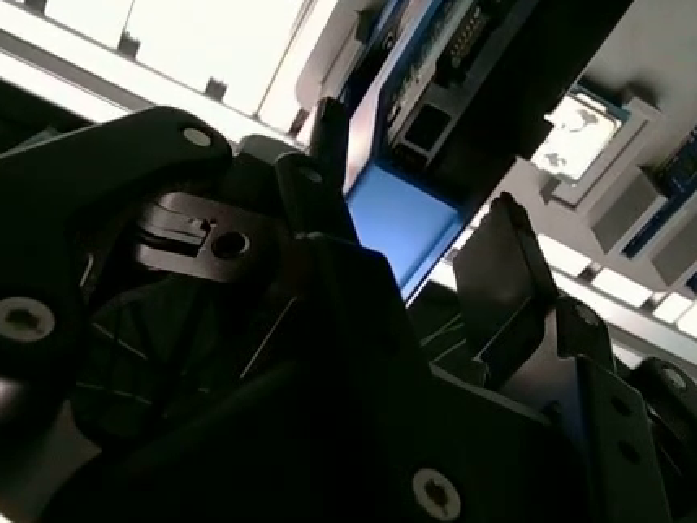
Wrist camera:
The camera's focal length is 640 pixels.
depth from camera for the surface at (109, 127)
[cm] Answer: That's 9.8 cm.
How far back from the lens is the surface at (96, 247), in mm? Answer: It's about 86 mm away.
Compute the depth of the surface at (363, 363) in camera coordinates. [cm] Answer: The surface at (363, 363) sits about 7.7 cm away.
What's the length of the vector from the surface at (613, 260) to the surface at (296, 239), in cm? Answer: approx 24.6 cm
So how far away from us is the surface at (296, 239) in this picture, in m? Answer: I'd say 0.097 m.
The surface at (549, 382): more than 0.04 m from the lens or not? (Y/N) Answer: Y
